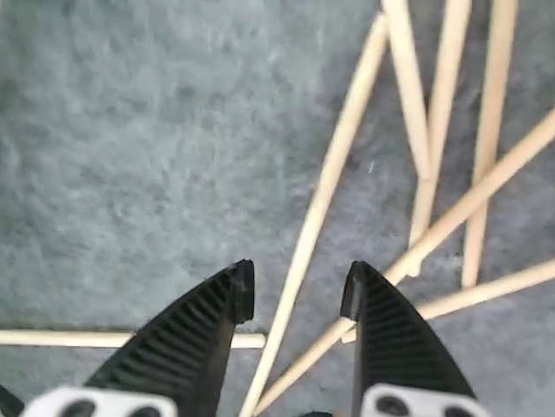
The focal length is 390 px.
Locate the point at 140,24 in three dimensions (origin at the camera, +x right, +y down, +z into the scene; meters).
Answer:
(-0.036, -0.048, 0.104)

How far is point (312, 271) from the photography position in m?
0.149

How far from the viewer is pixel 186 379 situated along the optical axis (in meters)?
0.084

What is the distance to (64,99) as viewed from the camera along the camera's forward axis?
4.50 inches

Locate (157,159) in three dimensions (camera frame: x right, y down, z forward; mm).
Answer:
(-38, -15, 125)

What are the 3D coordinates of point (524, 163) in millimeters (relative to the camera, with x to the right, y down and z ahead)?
(80, -15, 127)

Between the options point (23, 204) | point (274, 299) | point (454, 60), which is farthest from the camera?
point (274, 299)

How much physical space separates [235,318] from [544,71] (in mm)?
114

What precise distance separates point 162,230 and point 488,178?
0.357 feet

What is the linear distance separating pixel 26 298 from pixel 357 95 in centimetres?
14.3

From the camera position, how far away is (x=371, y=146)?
123 mm

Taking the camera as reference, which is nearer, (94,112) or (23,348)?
(94,112)

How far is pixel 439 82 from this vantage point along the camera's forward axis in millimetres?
109

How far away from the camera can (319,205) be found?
129 mm

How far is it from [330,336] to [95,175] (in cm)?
10.7

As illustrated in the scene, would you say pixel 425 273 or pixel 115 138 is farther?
pixel 425 273

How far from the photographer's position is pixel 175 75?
11.1 centimetres

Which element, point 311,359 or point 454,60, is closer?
point 454,60

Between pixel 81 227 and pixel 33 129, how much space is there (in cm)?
3.6

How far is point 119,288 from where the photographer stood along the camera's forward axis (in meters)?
0.152

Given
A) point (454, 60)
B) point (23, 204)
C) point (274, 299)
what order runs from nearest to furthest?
point (454, 60)
point (23, 204)
point (274, 299)

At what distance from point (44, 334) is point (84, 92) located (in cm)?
10.6

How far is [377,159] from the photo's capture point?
12.5 cm
